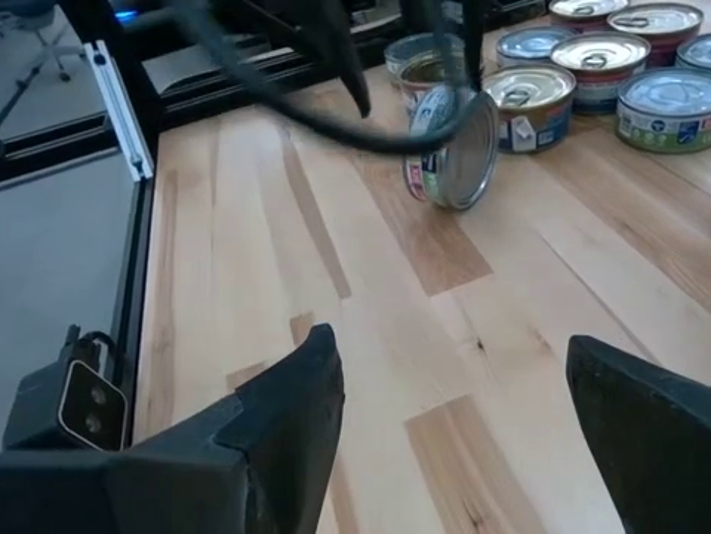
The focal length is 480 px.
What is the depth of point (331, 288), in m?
0.33
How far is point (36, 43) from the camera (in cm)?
419.8
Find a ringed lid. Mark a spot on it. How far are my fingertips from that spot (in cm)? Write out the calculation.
Where the fingertips would meet: pixel (463, 350), depth ≈ 10.9 cm
Ringed lid: pixel (602, 51), depth ≈ 42.7 cm
Ahead = object depth - fingertip depth = 42.7 - 10.9 = 31.8 cm
Right of the fingertips ≈ 15.5 cm
Down from the fingertips ≈ -21.3 cm
Straight-line distance = √(ahead² + right² + down²) = √(31.8² + 15.5² + (-21.3)²) = 41.3 cm
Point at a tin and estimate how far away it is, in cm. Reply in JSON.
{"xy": [677, 101], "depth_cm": 36.6}
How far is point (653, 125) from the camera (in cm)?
36.3
